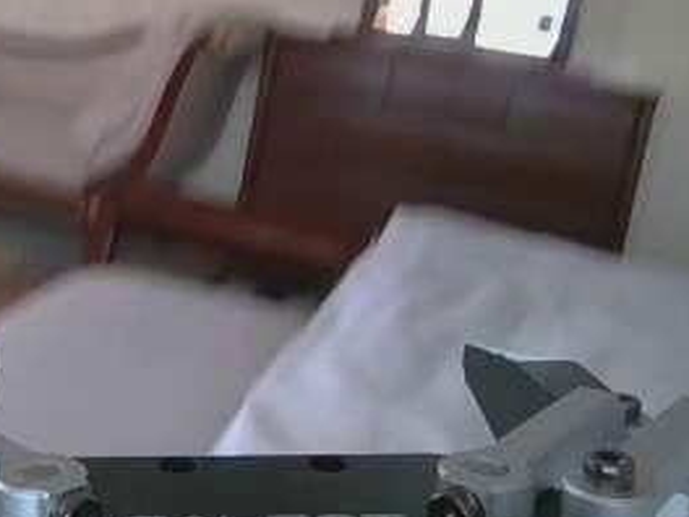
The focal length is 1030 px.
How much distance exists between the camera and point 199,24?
9.287ft

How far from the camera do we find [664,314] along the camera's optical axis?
1330 mm

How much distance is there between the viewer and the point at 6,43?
3526 mm

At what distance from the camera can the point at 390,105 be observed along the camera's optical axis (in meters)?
3.050

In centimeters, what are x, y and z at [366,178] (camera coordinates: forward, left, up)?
(309.4, -5.9, 24.0)

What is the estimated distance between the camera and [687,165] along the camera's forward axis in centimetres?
340.6

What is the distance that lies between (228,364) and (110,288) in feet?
0.956

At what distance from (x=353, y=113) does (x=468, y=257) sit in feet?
5.509

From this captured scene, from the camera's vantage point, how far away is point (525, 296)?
4.287ft

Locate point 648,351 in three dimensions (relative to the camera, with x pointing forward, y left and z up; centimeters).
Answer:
(114.6, -30.8, -9.1)

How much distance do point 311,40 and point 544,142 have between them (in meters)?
0.724

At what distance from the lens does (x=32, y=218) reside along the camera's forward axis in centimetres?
348.1

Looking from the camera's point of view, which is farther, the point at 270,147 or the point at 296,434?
the point at 270,147

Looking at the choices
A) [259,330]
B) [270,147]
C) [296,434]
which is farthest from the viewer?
[270,147]

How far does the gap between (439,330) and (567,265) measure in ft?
1.438

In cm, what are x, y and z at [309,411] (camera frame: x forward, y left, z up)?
(86.4, 3.1, -12.2)

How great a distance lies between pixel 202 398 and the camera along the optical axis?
48.68 inches

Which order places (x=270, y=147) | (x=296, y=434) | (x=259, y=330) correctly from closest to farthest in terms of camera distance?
(x=296, y=434)
(x=259, y=330)
(x=270, y=147)

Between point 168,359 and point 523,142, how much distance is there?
6.259 feet

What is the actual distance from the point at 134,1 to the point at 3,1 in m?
0.500

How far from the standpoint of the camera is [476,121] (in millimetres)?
3033
